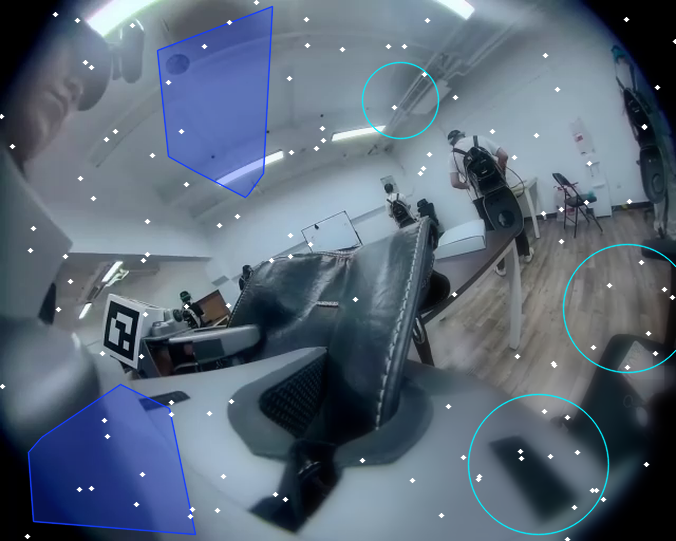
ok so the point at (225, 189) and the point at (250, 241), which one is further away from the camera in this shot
the point at (250, 241)
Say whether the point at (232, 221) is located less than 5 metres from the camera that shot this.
yes
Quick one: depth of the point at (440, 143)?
2.8 metres
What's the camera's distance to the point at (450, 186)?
3.2 metres
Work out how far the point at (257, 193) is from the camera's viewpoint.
3.6 metres
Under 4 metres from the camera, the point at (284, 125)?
yes
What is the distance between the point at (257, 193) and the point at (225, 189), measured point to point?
0.8 metres
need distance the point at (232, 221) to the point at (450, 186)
5.5 metres
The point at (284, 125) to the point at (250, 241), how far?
2.7 metres
